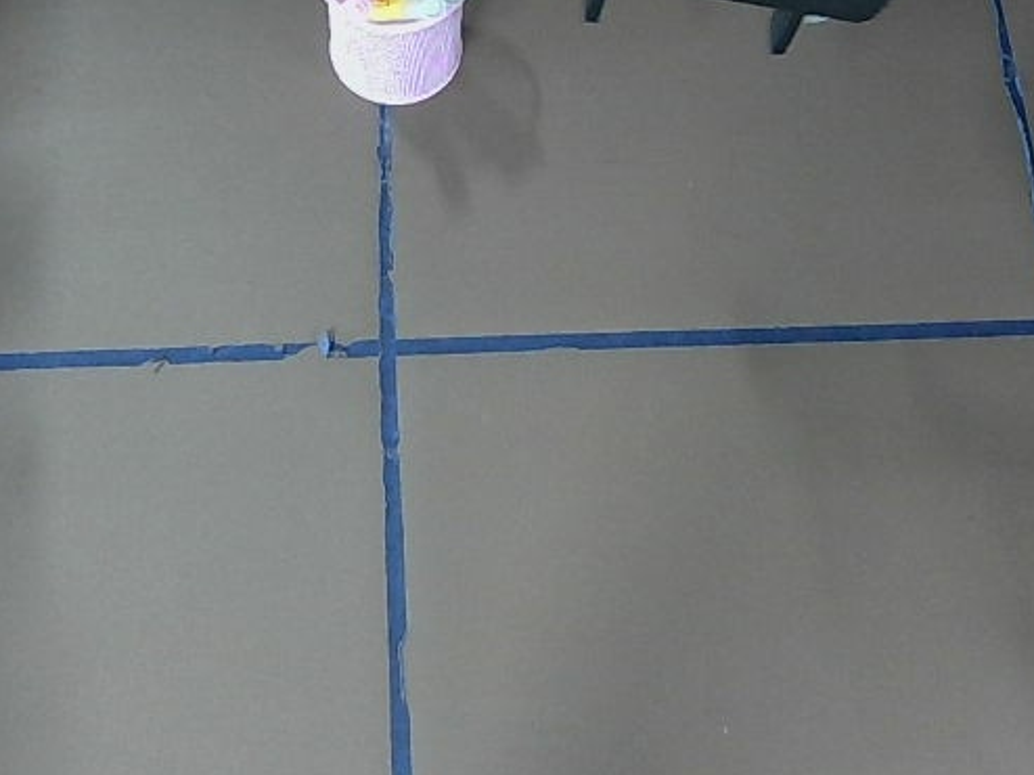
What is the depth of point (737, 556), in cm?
79.3
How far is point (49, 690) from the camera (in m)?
0.754
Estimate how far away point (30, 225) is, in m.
0.855
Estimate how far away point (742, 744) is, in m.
0.754
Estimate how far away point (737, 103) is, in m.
0.910
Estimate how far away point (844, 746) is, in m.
0.754
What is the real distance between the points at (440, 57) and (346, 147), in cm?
8.0
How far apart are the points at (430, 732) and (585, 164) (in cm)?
33.8
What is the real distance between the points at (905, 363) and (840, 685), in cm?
18.7
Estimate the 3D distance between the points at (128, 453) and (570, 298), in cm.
26.6
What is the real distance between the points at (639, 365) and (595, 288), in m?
0.052
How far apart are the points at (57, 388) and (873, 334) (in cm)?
47.2
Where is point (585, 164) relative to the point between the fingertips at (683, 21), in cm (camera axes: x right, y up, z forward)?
-3.5, -6.8, 18.6
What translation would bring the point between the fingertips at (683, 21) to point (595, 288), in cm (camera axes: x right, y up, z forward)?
-3.1, -14.1, 15.2
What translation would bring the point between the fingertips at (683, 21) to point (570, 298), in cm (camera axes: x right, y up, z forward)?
-4.6, -14.7, 14.8
